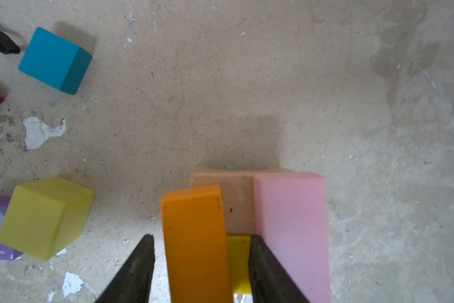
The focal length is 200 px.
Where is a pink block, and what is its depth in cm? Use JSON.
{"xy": [290, 193], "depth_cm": 9.0}
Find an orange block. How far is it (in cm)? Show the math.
Location: (189, 266)
Edge pixels: (166, 257), (227, 250)
Size in the image = sqrt((227 - 166)^2 + (257 - 250)^2) = 61 px
True size ≈ 2.5 cm
Distance = focal length * true size / size in the image = 200 * 2.5 / 61 = 8.2 cm
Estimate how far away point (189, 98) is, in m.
0.138
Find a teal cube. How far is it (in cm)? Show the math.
Location: (55, 62)
Edge pixels: (45, 83), (66, 40)
Size in the image = sqrt((66 - 45)^2 + (83 - 40)^2) = 48 px
True size ≈ 2.8 cm
Distance = focal length * true size / size in the image = 200 * 2.8 / 48 = 11.7 cm
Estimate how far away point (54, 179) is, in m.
0.129
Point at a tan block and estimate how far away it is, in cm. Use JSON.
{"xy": [233, 181], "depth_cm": 10.6}
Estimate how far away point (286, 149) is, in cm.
13.6
